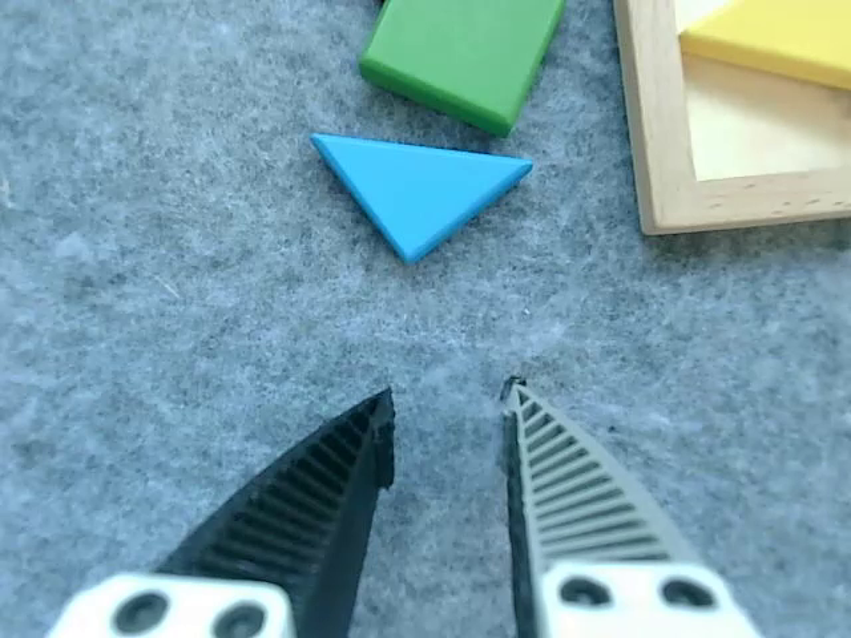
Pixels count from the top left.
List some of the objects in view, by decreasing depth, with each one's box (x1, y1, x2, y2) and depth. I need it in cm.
- wooden tray: [614, 0, 851, 234]; 12.3 cm
- blue triangle block: [311, 134, 532, 262]; 12.2 cm
- yellow block: [681, 0, 851, 90]; 12.2 cm
- green block: [360, 0, 564, 136]; 12.1 cm

